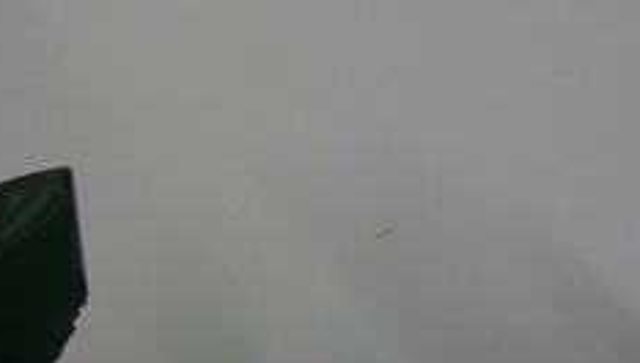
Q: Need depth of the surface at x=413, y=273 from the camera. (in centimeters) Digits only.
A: 16.5
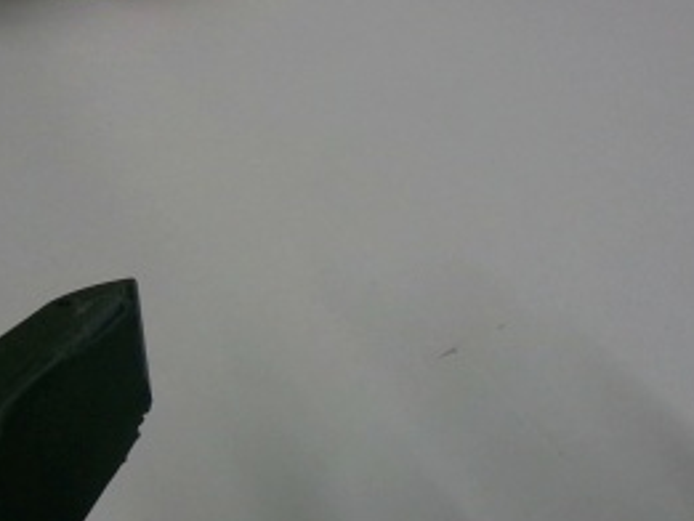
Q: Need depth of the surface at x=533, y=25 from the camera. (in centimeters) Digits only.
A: 30.9
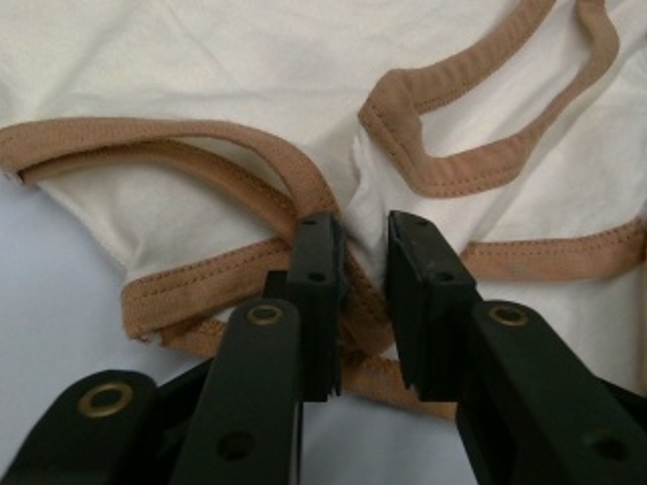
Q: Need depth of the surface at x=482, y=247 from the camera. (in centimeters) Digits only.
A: 11.1
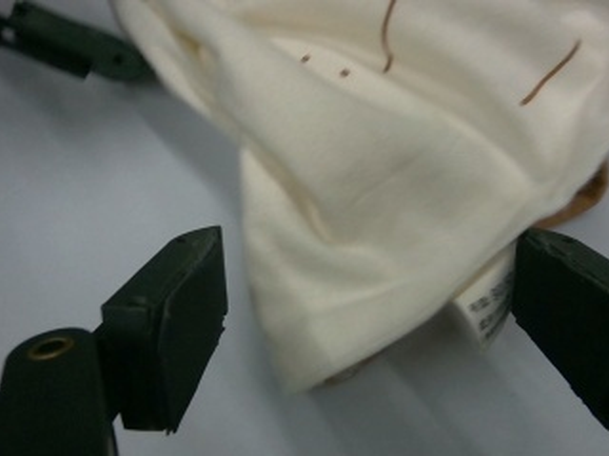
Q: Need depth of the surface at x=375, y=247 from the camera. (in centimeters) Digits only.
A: 10.1
